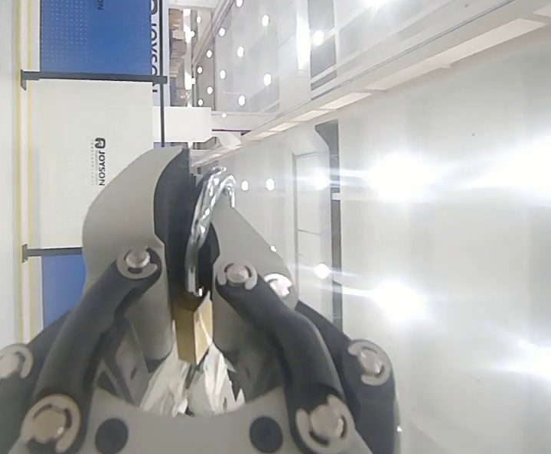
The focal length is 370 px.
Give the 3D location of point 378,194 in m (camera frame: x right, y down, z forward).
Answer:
(1.357, -0.447, 5.228)

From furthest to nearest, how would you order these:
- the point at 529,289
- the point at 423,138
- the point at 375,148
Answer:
the point at 375,148, the point at 423,138, the point at 529,289

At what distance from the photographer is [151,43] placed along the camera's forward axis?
116.37 inches

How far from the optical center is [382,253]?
205.57 inches

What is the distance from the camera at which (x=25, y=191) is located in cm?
271.3

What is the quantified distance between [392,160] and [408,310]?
1877mm

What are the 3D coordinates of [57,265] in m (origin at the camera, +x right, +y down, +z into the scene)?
(-1.826, 0.349, 2.851)

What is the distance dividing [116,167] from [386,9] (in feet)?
13.844

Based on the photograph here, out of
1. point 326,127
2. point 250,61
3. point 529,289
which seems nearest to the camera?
point 529,289

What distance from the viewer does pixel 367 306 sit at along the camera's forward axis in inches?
214.96

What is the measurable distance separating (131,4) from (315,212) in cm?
427.4

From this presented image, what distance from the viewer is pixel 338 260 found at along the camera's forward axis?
5.880m

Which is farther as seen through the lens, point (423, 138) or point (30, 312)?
point (423, 138)

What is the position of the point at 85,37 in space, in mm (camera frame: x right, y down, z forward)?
(-1613, -1630, 2752)

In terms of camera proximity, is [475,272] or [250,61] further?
[250,61]

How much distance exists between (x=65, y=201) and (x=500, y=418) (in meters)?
4.807

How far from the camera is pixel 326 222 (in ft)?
20.122

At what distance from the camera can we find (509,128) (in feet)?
13.027

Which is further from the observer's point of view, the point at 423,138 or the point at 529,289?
the point at 423,138

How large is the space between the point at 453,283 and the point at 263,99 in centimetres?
452.4

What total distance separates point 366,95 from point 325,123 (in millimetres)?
966

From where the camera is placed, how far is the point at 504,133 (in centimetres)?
400.1

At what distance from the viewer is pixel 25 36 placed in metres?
2.572
